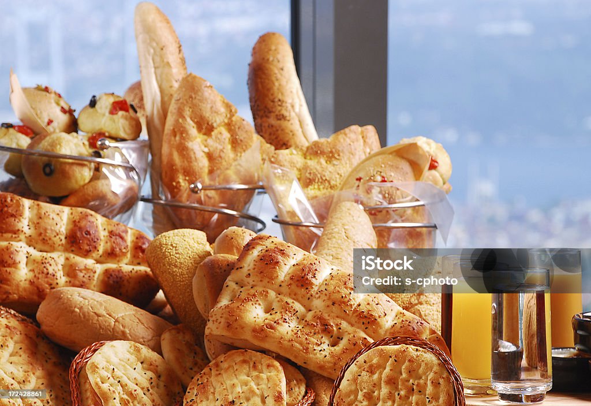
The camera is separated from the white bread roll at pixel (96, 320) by 98.7 cm.
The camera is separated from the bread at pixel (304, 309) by 92.6 cm.
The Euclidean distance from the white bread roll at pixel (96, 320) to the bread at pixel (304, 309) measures 22.9 cm.
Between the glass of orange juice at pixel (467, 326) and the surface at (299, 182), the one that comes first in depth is the glass of orange juice at pixel (467, 326).
